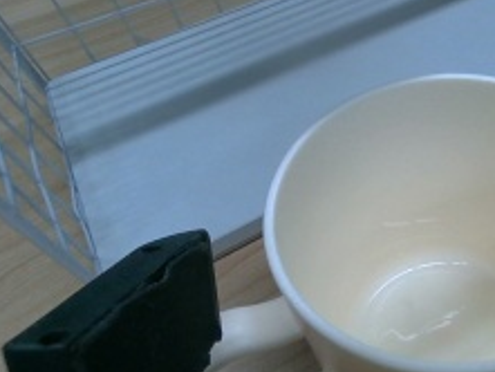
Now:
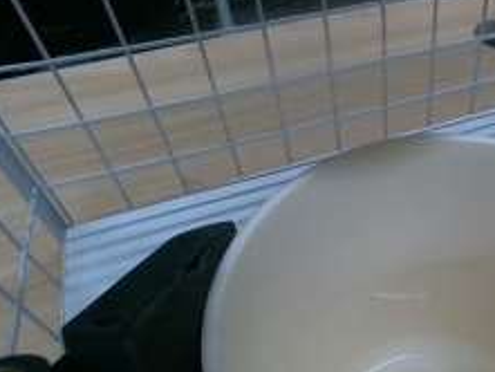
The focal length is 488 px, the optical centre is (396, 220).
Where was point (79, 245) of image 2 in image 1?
[60, 90]
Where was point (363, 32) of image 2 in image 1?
out of view
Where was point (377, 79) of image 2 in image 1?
out of view
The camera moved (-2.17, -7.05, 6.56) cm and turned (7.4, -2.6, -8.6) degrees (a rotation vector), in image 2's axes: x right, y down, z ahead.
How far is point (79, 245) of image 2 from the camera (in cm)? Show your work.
Same point in image 1: (60, 90)
Lens distortion: small
Corrected for the turn = (60, 90) rotated by (-7.4, 2.6, 8.6) degrees = (118, 114)
Parallax in y = 114 - 245 = -131 px
Pixels from centre = 114 - 220 = -106 px
Depth = (focal length × move down - pixels from centre × move ahead) / parallax = (488 × (-7.05) - (-106) × 6.56) / (-131) = (-3440.4 - (-695.36)) / (-131) = -2745.04 / (-131) = 21.0 cm
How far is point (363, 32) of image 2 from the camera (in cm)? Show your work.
Same point in image 1: out of view, so can't triangulate
Estimated depth ≈ 35.8 cm
